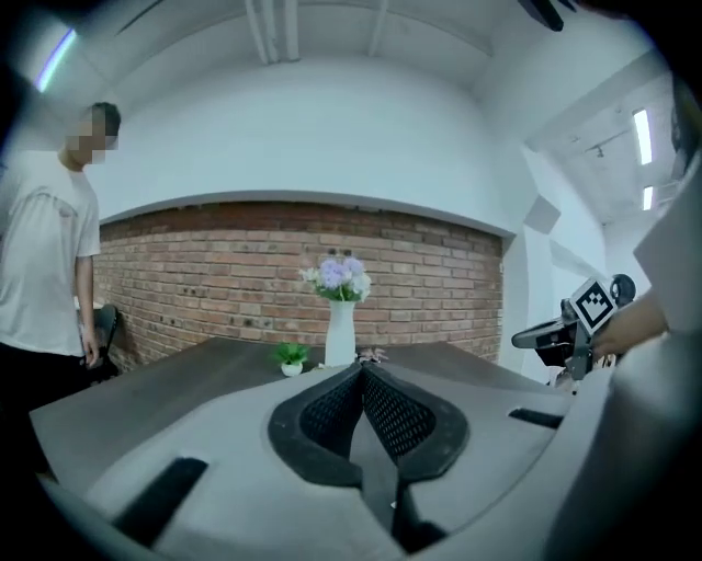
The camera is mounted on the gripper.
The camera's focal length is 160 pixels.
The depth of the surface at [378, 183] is 0.664 m.
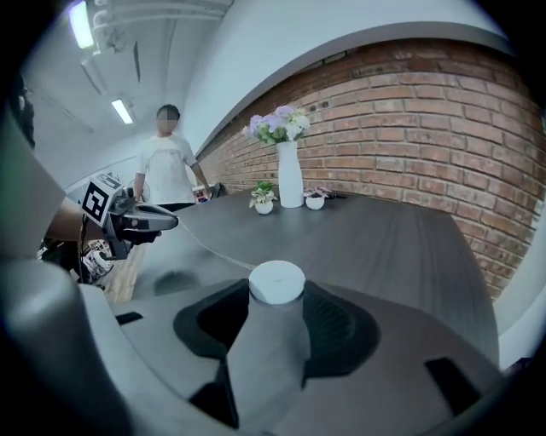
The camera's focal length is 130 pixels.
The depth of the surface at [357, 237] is 0.255 m.
